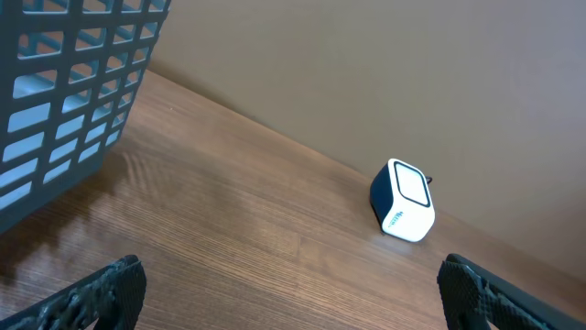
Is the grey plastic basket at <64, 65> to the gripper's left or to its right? left
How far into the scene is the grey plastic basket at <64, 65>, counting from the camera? roughly 17.0 centimetres
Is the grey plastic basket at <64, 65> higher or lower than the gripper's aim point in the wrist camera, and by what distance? 4.9 centimetres up
